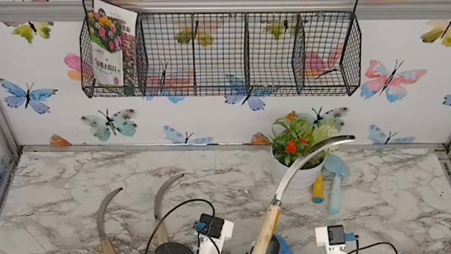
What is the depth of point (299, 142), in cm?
102.3
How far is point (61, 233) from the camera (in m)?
1.062
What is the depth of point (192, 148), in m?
1.263
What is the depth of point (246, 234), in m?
0.770
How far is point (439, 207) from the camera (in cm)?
111.0
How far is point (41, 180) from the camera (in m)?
1.167
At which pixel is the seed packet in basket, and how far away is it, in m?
(111, 28), 0.892 m
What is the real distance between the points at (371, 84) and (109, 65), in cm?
63.2
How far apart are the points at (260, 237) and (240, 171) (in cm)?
43.9
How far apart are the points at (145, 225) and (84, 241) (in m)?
0.141
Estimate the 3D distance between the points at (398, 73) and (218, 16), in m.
0.468
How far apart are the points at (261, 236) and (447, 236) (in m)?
0.542
